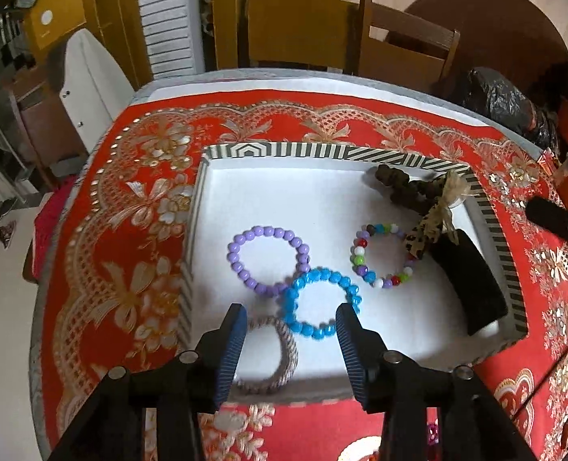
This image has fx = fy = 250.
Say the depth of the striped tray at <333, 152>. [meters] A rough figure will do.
about 0.25 meters
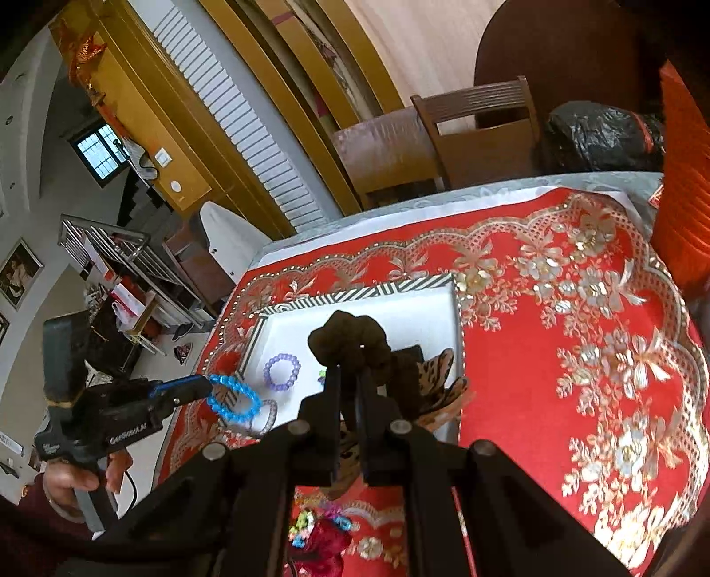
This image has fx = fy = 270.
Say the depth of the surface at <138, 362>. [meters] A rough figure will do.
about 2.67 meters
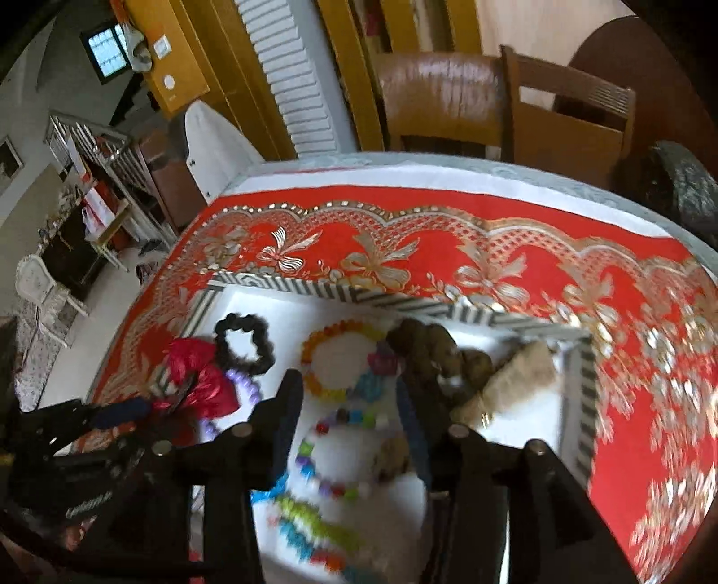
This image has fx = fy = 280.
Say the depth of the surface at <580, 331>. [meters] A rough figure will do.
about 0.14 meters
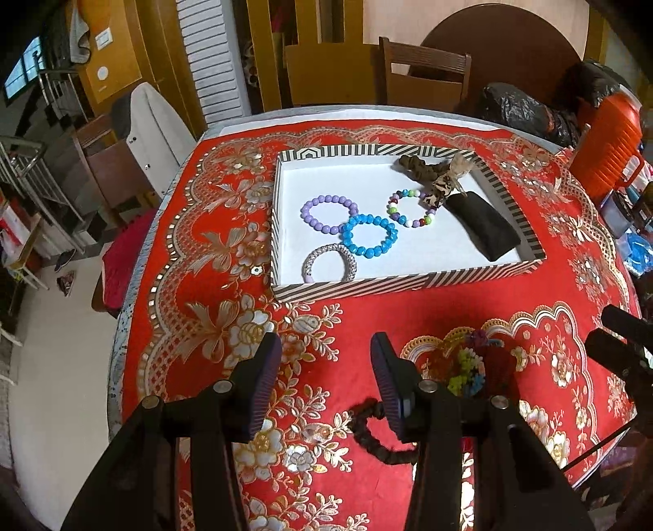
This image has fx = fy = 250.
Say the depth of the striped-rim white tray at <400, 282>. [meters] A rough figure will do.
about 0.23 meters
